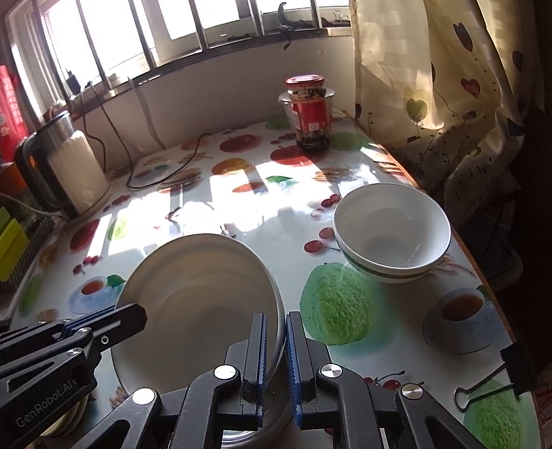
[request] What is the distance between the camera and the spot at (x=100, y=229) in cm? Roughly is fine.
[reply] It's 42 cm away.
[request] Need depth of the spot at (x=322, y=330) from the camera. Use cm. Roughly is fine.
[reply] I'd say 21 cm.
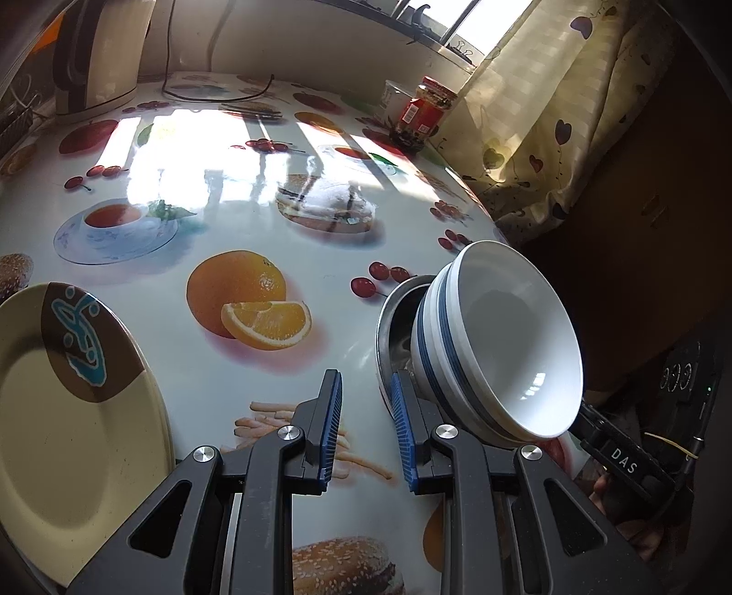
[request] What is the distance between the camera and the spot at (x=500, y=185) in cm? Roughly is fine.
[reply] It's 56 cm away.
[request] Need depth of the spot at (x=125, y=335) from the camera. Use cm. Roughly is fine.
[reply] I'd say 9 cm.
